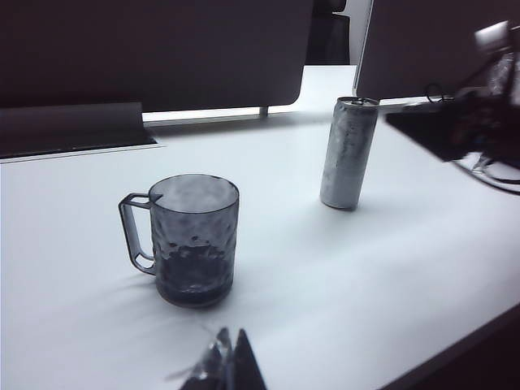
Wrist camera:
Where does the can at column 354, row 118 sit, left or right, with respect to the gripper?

For the can, it's right.

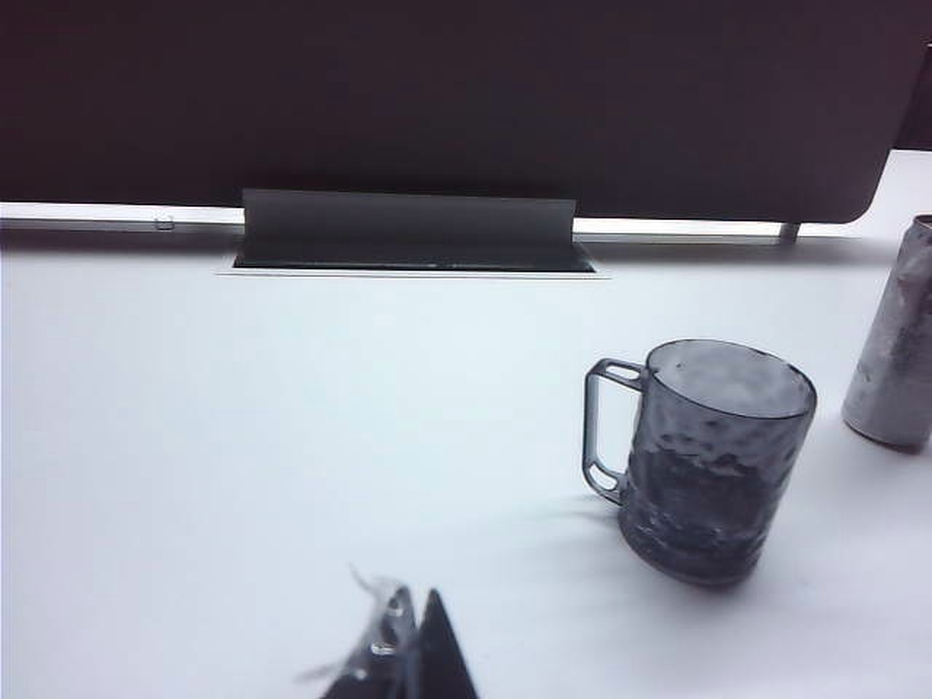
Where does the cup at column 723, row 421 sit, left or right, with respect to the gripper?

For the cup at column 723, row 421, it's right.

